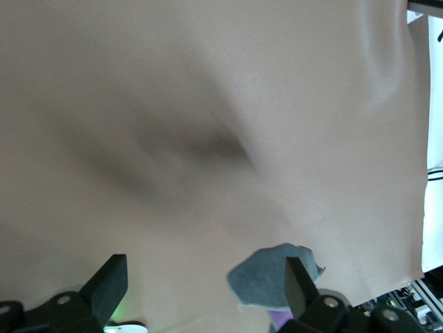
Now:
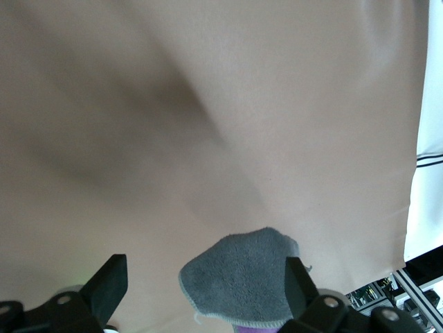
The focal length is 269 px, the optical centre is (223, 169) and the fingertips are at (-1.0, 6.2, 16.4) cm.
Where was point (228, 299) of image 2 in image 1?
[262, 293]
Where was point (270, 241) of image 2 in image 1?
[288, 253]
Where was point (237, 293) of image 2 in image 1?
[267, 289]
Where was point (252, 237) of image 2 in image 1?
[275, 250]
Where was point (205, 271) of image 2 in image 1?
[244, 275]
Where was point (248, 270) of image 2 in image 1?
[274, 273]
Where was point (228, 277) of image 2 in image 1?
[261, 278]
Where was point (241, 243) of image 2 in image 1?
[268, 255]
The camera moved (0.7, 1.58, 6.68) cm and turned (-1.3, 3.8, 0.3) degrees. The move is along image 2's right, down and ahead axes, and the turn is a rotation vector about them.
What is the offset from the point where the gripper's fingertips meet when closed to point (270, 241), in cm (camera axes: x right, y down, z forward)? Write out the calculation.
In image 1: (288, 253)
Lens distortion: small
Corrected for the turn = (288, 253) rotated by (1.3, -3.8, -0.3) degrees = (269, 245)
Parallax in y = 245 - 241 = 4 px, too small to triangulate
Depth by eye: about 24.3 cm
Right of the camera = (x - centre x) * depth / focal length = (270 - 223) * 24.3 / 269 = 4.2 cm
Down from the camera = (y - centre y) * depth / focal length = (241 - 169) * 24.3 / 269 = 6.5 cm
Offset = (right, down, depth) - fingertips = (4.2, 6.5, 24.3) - (-1.0, 6.2, 16.4) = (5.2, 0.3, 7.9) cm
Between the fingers? no
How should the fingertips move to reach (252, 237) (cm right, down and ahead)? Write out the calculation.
In image 1: (275, 250)
Lens distortion: small
Corrected for the turn = (275, 250) rotated by (1.3, -3.8, -0.3) degrees = (257, 242)
Parallax in x = 257 - 252 = 5 px, too small to triangulate
Depth by eye: about 24.5 cm
Right of the camera = (x - centre x) * depth / focal length = (252 - 223) * 24.5 / 269 = 2.6 cm
Down from the camera = (y - centre y) * depth / focal length = (237 - 169) * 24.5 / 269 = 6.2 cm
Offset = (right, down, depth) - fingertips = (2.6, 6.2, 24.5) - (-1.0, 6.2, 16.4) = (3.6, 0.0, 8.1) cm
Between the fingers? no
